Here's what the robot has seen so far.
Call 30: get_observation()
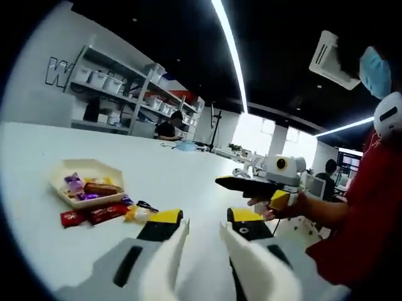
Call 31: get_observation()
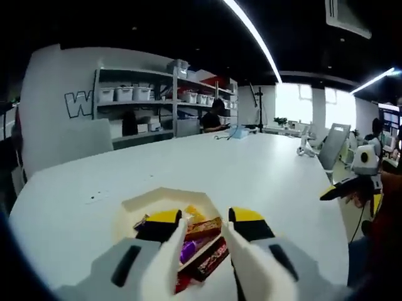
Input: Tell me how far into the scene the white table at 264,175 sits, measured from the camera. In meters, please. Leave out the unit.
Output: 0.44
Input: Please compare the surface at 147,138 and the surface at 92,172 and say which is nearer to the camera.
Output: surface at 92,172
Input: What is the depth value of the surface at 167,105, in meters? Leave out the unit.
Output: 2.56
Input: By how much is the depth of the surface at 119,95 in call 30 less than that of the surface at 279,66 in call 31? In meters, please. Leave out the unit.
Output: 1.50
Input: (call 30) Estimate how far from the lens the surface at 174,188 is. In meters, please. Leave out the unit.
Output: 0.40
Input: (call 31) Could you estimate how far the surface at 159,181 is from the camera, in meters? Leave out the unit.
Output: 0.41
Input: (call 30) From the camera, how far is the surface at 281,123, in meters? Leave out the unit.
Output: 4.86
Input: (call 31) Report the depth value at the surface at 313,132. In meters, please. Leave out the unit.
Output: 3.57
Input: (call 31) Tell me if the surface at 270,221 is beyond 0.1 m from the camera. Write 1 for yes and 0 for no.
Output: 1
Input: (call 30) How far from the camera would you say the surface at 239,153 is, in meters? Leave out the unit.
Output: 3.49
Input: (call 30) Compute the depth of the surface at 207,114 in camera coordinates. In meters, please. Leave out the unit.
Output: 5.50
